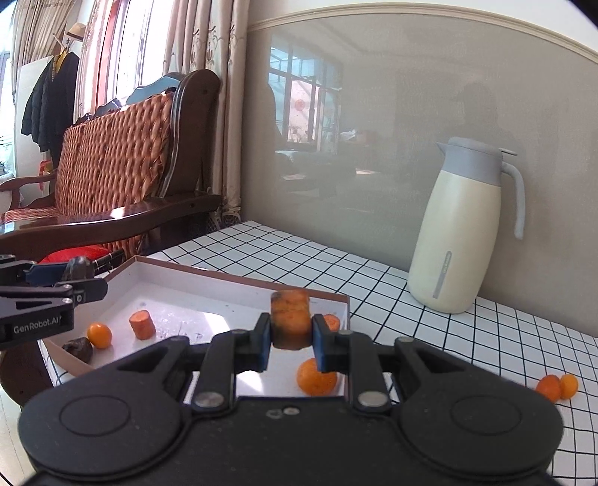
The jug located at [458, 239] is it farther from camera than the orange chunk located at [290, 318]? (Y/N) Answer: Y.
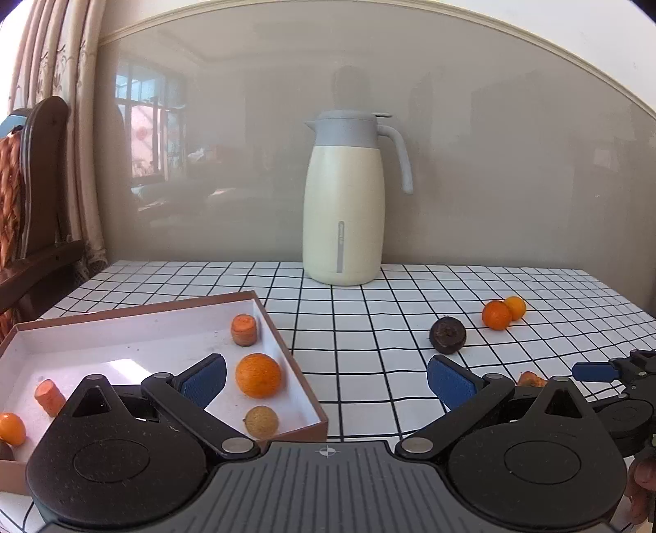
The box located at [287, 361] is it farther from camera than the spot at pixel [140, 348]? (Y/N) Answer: N.
